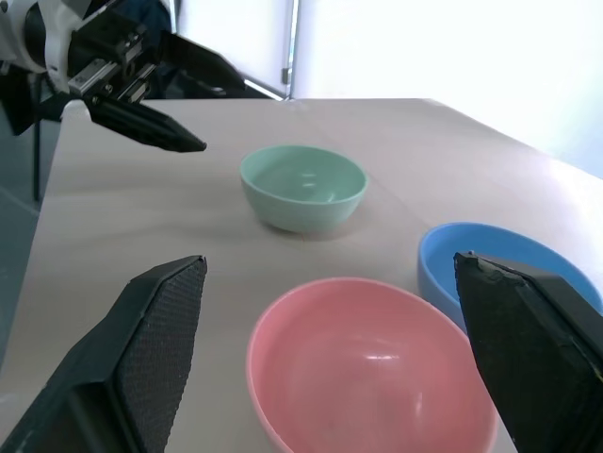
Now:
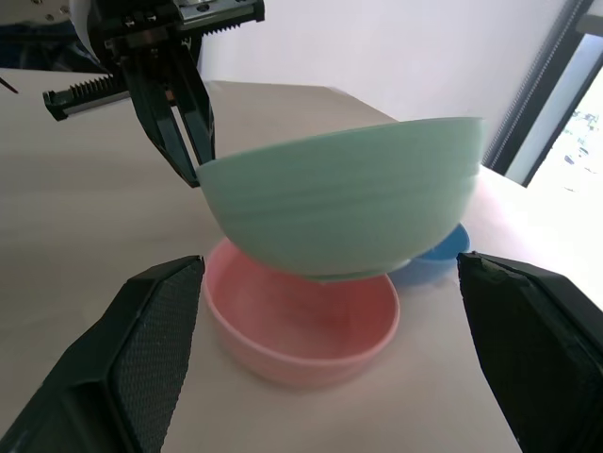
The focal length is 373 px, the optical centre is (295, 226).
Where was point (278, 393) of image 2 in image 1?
out of view
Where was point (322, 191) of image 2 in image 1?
moved
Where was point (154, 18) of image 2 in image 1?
moved
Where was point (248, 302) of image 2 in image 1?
[307, 370]
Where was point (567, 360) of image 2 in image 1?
on the gripper
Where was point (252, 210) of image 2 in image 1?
moved
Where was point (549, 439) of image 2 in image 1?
on the gripper
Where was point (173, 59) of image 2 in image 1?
moved
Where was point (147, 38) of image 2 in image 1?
moved
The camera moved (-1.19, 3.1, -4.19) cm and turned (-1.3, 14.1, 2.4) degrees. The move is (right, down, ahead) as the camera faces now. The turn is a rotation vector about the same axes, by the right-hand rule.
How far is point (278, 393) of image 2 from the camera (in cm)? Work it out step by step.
Match in image 1: out of view, so can't triangulate
Depth by eye: about 23.2 cm
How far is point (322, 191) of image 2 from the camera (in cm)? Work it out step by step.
Match in image 1: it moved, so can't triangulate
Depth by eye: about 12.7 cm
